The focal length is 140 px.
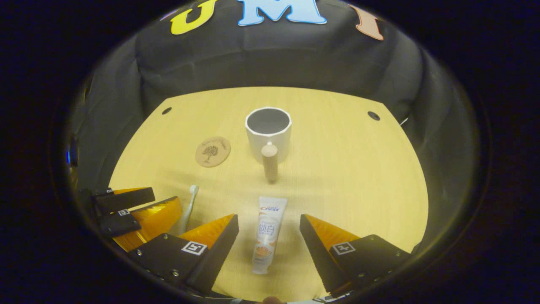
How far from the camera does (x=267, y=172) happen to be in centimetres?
21.0

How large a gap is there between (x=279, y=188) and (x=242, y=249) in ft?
0.479

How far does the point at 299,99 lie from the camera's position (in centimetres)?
41.7

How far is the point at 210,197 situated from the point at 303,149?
0.227 metres

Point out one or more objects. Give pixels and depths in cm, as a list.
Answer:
- white cup [268,134]: 19.2 cm
- coaster [213,151]: 29.4 cm
- wooden handle [270,167]: 19.3 cm
- white toothpaste tube [267,232]: 16.7 cm

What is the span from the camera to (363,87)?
0.425m

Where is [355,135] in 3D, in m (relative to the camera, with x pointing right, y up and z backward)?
(0.233, 0.064, -0.316)

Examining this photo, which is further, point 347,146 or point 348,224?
point 347,146

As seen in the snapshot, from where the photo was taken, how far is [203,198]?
9.15 inches

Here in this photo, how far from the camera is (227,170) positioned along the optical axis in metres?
0.269

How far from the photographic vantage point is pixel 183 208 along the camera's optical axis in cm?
21.7

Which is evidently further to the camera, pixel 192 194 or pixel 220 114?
pixel 220 114

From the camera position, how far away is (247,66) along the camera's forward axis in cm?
45.0

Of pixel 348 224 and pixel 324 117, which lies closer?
pixel 348 224

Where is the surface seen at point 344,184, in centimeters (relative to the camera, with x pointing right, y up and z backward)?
(15.0, -6.6, -24.0)

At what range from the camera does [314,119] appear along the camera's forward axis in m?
0.354

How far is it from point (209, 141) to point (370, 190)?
395 millimetres

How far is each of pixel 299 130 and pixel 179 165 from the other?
0.315m
